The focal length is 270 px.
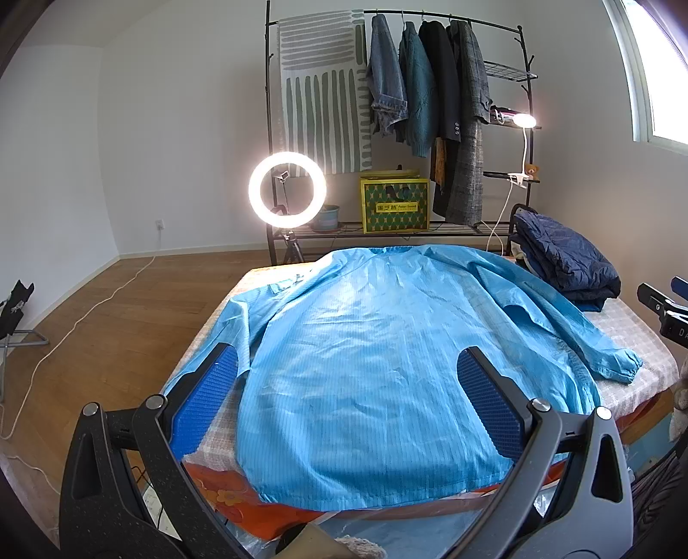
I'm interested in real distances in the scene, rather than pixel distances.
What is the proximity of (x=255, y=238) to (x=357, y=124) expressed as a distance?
3.559 feet

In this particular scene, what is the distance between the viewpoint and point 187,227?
1762 mm

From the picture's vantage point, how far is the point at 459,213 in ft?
3.77

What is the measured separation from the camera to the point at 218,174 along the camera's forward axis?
156.5 cm

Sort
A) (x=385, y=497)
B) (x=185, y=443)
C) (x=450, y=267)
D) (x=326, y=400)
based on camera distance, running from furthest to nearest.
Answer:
1. (x=450, y=267)
2. (x=326, y=400)
3. (x=385, y=497)
4. (x=185, y=443)

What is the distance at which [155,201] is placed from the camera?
5.373 feet

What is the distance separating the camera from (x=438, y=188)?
126.2 centimetres

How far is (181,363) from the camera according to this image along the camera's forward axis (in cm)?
49.2

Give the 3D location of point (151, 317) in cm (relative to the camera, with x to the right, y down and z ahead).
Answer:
(-107.9, 24.9, 117.4)

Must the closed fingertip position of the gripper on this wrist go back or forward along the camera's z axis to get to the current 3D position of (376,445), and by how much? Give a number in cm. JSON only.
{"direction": "forward", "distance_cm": 16.9}

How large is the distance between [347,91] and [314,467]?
1.38m

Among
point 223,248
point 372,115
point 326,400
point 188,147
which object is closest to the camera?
point 326,400

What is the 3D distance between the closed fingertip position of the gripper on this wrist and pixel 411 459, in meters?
0.26

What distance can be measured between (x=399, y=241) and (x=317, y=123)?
733 mm

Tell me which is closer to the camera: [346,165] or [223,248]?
[346,165]

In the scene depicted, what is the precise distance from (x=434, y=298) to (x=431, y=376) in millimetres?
247

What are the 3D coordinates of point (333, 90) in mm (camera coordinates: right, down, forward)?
(-53, -885, 1059)

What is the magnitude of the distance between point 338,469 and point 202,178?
187.5cm

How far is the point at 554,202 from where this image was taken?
4.487ft

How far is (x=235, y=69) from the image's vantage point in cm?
121.2

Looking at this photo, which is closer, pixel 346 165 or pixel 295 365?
pixel 295 365

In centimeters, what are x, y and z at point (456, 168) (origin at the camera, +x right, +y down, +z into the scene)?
(52.7, -49.2, 109.8)

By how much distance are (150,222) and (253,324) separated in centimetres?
189.1

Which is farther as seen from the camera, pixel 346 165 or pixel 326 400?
pixel 346 165

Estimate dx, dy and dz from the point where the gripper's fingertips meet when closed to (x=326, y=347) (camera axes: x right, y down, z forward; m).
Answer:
(-0.035, 0.107, 0.359)

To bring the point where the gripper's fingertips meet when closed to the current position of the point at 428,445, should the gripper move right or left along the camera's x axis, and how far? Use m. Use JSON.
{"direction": "right", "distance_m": 0.112}

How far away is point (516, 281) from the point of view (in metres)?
0.60
